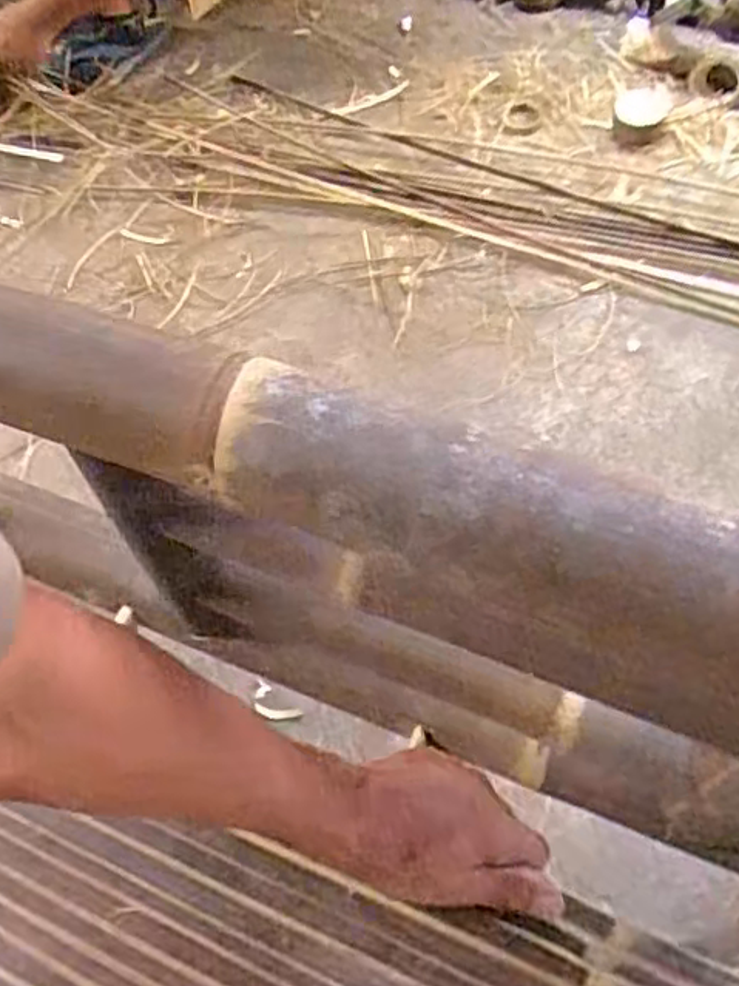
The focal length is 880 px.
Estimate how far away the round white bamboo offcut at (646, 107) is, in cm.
137.0
